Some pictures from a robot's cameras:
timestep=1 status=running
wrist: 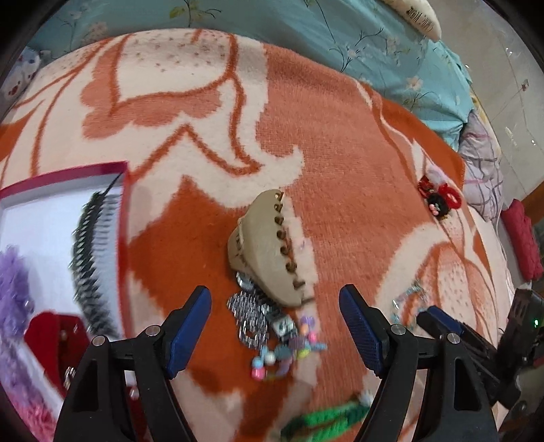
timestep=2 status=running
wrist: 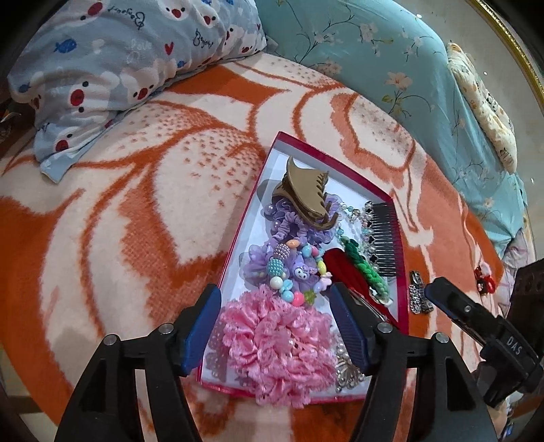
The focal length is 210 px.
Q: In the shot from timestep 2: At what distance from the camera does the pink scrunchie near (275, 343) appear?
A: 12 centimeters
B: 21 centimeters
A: A
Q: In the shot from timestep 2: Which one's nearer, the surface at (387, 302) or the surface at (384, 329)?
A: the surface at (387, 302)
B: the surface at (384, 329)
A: B
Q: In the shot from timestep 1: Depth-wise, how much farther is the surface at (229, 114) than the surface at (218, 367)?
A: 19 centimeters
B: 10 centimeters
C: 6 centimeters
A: B
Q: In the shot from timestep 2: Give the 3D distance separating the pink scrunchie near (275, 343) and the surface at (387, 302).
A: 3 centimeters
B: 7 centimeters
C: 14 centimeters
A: C
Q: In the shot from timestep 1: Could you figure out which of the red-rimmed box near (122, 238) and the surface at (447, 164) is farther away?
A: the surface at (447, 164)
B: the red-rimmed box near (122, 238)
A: A
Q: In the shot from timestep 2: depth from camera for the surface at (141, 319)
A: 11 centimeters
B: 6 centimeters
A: A
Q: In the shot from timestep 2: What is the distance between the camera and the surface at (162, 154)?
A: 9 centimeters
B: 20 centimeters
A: B
